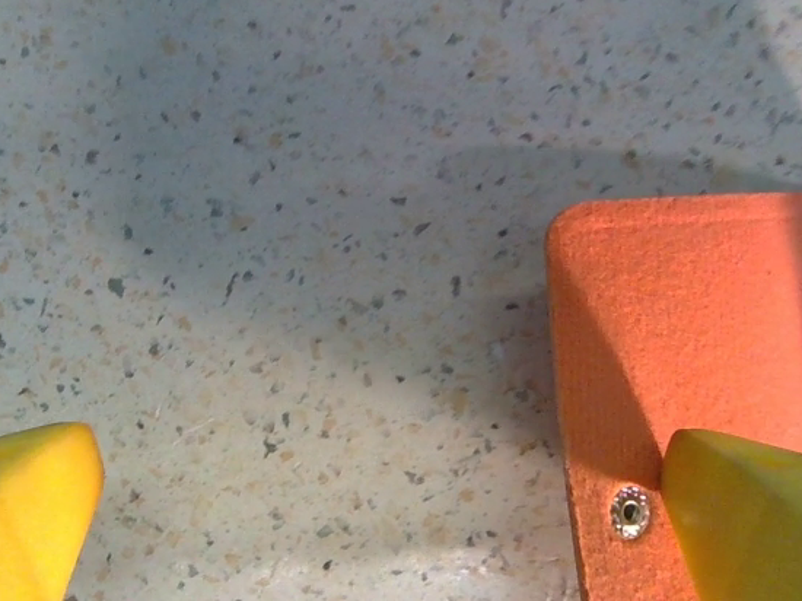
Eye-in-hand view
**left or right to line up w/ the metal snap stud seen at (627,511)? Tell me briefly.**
Right.

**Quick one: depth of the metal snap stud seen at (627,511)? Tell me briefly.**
I'd estimate 9.7 cm.

